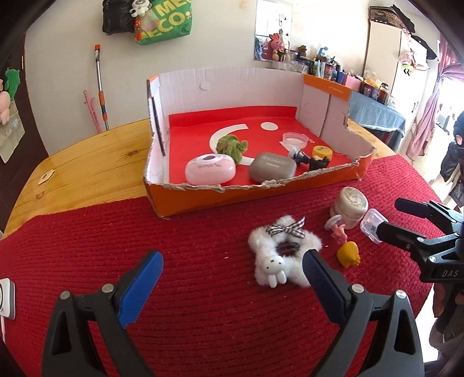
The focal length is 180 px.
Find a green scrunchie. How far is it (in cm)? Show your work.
Pixel: (232, 144)
Edges: (218, 140), (243, 154)
Apparent size = √((243 - 218)² + (154 - 140)²) = 29 px
True size ≈ 3.5 cm
Distance = focal length × true size / apparent size = 180 × 3.5 / 29 = 21.7 cm
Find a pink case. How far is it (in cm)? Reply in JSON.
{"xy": [210, 169], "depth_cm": 16.4}
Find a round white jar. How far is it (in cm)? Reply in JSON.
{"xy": [349, 206], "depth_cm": 13.9}
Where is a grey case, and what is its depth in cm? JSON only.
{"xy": [272, 168], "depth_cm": 17.7}
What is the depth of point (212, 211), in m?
0.170
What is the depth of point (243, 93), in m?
0.284
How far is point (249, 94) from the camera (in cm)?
28.7
